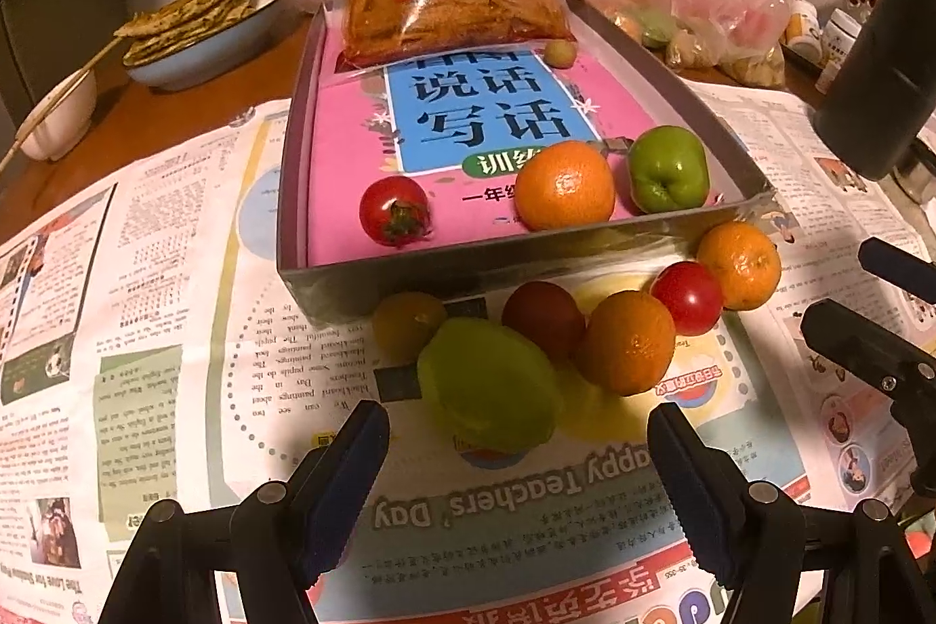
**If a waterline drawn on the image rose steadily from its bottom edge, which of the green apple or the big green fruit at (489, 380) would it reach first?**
The big green fruit

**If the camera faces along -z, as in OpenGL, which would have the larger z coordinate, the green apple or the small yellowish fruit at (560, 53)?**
The green apple

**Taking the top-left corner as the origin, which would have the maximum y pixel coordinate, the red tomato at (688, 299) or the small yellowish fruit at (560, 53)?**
The red tomato

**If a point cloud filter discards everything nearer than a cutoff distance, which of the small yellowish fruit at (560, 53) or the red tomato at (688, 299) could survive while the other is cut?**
The small yellowish fruit

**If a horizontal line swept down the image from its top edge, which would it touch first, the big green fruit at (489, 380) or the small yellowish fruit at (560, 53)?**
The small yellowish fruit

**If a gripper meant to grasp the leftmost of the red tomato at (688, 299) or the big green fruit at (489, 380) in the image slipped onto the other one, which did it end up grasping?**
The red tomato

